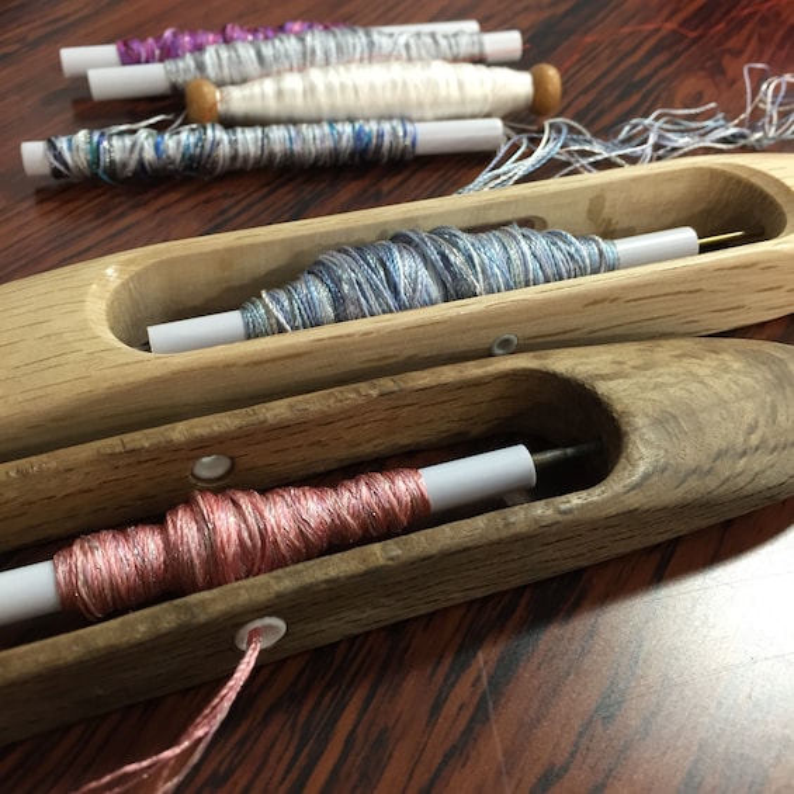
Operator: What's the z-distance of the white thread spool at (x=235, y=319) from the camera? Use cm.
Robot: The depth is 25.3 centimetres.
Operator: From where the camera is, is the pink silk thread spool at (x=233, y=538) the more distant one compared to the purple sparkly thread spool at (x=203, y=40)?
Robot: no
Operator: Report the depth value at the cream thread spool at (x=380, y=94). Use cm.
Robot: The depth is 30.7 centimetres.
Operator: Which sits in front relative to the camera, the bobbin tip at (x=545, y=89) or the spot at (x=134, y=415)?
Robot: Going with the spot at (x=134, y=415).
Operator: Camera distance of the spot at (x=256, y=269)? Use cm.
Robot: 26.2 centimetres or so.
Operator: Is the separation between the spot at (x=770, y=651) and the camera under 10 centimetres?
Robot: no
